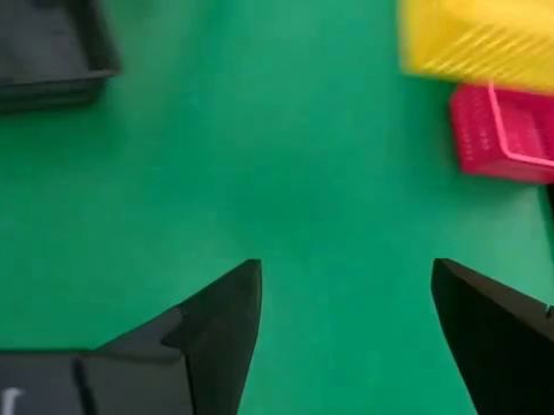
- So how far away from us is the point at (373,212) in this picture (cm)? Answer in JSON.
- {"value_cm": 31.6}
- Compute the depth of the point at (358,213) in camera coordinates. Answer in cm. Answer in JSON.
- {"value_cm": 31.1}
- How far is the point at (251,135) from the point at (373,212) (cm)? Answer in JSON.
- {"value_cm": 12.1}
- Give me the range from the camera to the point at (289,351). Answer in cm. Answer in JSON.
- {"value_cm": 25.9}
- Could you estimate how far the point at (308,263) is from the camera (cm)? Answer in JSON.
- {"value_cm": 28.4}
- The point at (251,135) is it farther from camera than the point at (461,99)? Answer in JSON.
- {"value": false}
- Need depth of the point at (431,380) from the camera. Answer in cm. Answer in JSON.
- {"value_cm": 28.6}
